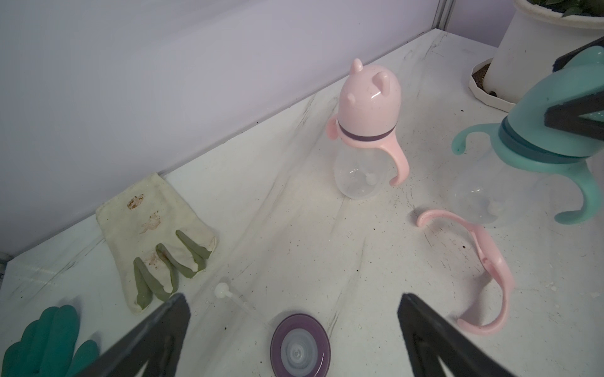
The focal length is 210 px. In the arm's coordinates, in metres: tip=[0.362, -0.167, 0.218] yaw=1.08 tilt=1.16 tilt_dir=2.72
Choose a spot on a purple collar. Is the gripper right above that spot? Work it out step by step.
Purple collar: pixel (299, 346)
Where the gripper would land: (325, 343)
Error right in the picture ≈ -0.026 m
Error up in the picture ≈ -0.002 m
Picture right, in the arm's axes = (cos(yaw), sin(yaw)) = (cos(1.08), sin(1.08)) = (0.471, 0.882)
Picture up, in the arm's axes = (-sin(yaw), cos(yaw)) = (-0.882, 0.471)
Move = error right · picture right + error up · picture up = -0.026 · (0.471, 0.882) + (-0.002) · (-0.882, 0.471) = (-0.010, -0.024) m
Target = tip + move = (0.362, -0.167) + (-0.010, -0.024) = (0.352, -0.191) m
Length of the move = √((-0.010)² + (-0.024)²) = 0.026 m
Lined up (within 0.02 m)? 0.026 ≥ 0.02, so no
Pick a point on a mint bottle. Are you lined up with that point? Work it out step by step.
Mint bottle: pixel (529, 130)
Where the gripper would land: (325, 343)
Error right in the picture ≈ 0.204 m
Error up in the picture ≈ 0.133 m
Picture right, in the arm's axes = (cos(yaw), sin(yaw)) = (cos(1.08), sin(1.08)) = (0.471, 0.882)
Picture up, in the arm's axes = (-sin(yaw), cos(yaw)) = (-0.882, 0.471)
Move = error right · picture right + error up · picture up = 0.204 · (0.471, 0.882) + 0.133 · (-0.882, 0.471) = (-0.021, 0.243) m
Target = tip + move = (0.362, -0.167) + (-0.021, 0.243) = (0.341, 0.076) m
Length of the move = √((-0.021)² + 0.243²) = 0.244 m
Lined up (within 0.02 m)? 0.244 ≥ 0.02, so no
